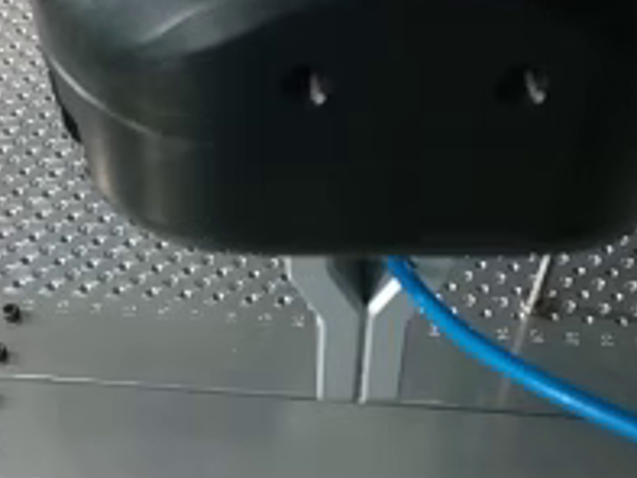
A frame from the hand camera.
The surface at (x=1, y=75) has a depth from the camera of 73 centimeters.
When the surface at (x=509, y=289) and the surface at (x=535, y=469) are compared by distance to the camera, the closer is the surface at (x=535, y=469).
The Euclidean distance from the surface at (x=535, y=469) to the surface at (x=208, y=450) measures 17 centimeters.
Relative to the camera, the surface at (x=208, y=450) sits at a depth of 51 centimeters.
The 3D distance between the surface at (x=1, y=98) and the surface at (x=570, y=308) comes to 42 centimeters.
